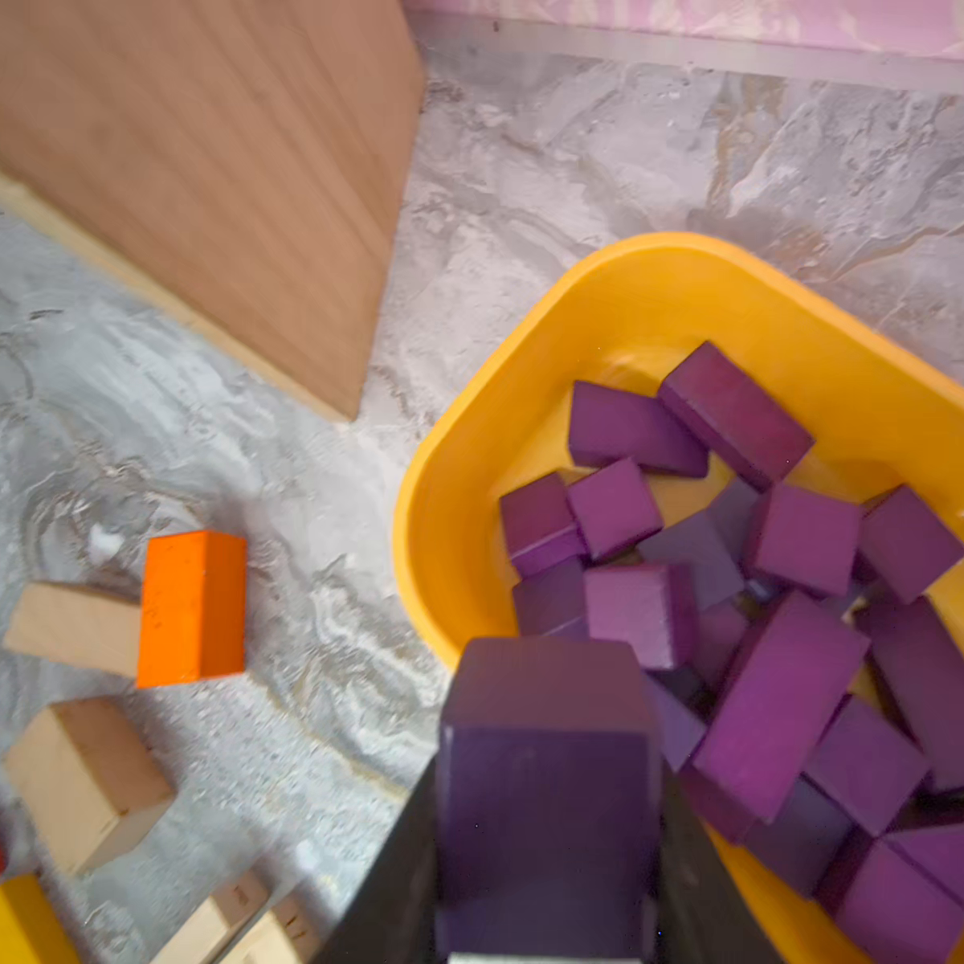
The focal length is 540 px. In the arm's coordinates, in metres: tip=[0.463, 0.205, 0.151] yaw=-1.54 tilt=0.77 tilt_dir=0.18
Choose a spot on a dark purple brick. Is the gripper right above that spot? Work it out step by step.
Dark purple brick: at (545, 750)
Going straight down, the gripper lands at: (540, 781)
Error right in the image ≈ 0.004 m
Error up in the image ≈ 0.008 m
Image right, in the arm's axes = (cos(yaw), sin(yaw)) = (cos(-1.54), sin(-1.54)) = (0.031, -1.000)
Image up, in the arm's axes = (-sin(yaw), cos(yaw)) = (1.000, 0.031)
Move = error right × image right + error up × image up = 0.004 × (0.031, -1.000) + 0.008 × (1.000, 0.031) = (0.008, -0.004) m
Target = tip + move = (0.463, 0.205) + (0.008, -0.004) = (0.471, 0.201) m
Distance to move = √(0.008² + (-0.004)²) = 0.009 m
Lined up (within 0.02 m)? 0.009 < 0.02, so yes
